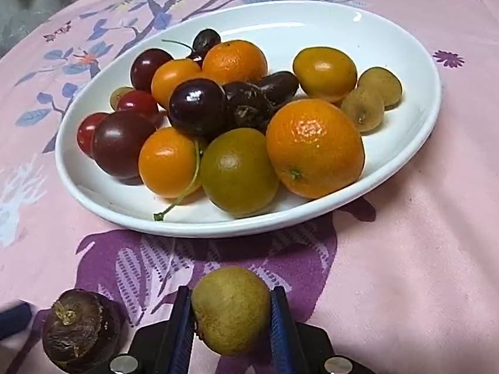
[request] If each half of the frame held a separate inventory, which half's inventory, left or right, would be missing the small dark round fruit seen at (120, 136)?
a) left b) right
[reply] b
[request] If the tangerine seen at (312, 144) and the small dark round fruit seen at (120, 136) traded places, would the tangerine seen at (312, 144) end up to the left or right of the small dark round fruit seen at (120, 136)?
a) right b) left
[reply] b
